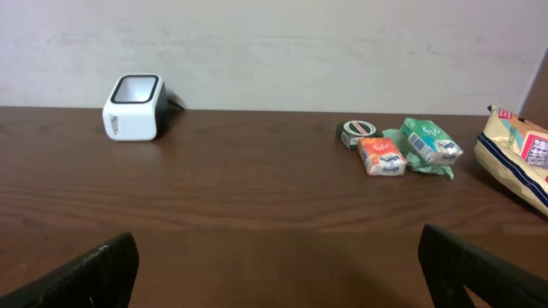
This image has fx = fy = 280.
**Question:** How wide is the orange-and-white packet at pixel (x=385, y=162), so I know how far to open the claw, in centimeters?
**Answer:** 6.0 centimeters or so.

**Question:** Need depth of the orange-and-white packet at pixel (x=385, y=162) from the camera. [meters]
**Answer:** 0.407 meters.

